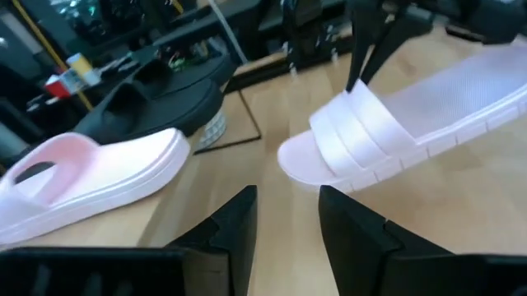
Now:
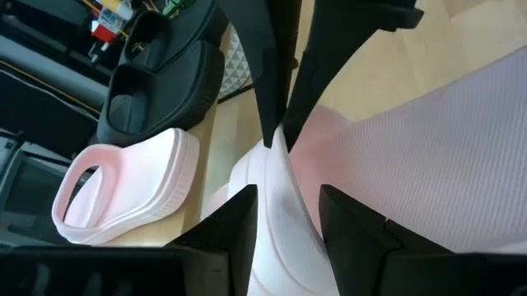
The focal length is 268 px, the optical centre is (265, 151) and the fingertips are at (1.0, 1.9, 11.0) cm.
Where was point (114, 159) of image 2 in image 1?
[79, 156]
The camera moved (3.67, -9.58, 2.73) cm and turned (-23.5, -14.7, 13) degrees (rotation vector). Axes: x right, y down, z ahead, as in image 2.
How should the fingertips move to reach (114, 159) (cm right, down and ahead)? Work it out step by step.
Match in image 1: (79, 156)
Lens distortion: small
Without the rotation = (79, 156) rotated by (23.5, 14.7, -13) degrees = (155, 80)
Parallax in y = 80 - 159 = -79 px
Pixels from centre = 80 - 151 = -71 px
Depth = (focal length * move down - pixels from centre * move ahead) / parallax = (268 * (-9.58) - (-71) * 2.73) / (-79) = (-2567.44 - (-193.83)) / (-79) = -2373.61 / (-79) = 30.0 cm
Right of the camera ≈ -17.2 cm
Down from the camera ≈ 0.9 cm
From the fingertips = (right, down, depth) - fingertips = (-17.2, 0.9, 30.0) - (1.0, 1.9, 11.0) = (-18.2, -1.0, 19.0) cm
Between the fingers? no
